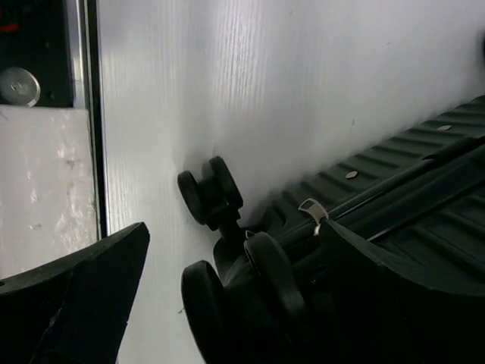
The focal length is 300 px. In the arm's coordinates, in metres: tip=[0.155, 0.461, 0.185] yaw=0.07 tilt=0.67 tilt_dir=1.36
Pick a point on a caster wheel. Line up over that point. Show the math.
Caster wheel: pixel (220, 168)
Going straight down, the gripper lands at: (204, 168)
Offset right in the picture ≈ 0.010 m
Offset up in the picture ≈ 0.005 m
Picture right, in the arm's axes = (cos(yaw), sin(yaw)) = (cos(0.07), sin(0.07)) = (0.998, 0.070)
Picture up, in the arm's axes = (-sin(yaw), cos(yaw)) = (-0.070, 0.998)
Move = offset right × picture right + offset up × picture up = 0.010 × (0.998, 0.070) + 0.005 × (-0.070, 0.998) = (0.010, 0.006) m
Goal = tip + move = (0.155, 0.461) + (0.010, 0.006) = (0.165, 0.467) m
Distance to move = √(0.010² + 0.006²) = 0.012 m
Lined up before moving (within 0.02 m)? 0.012 < 0.02, so yes
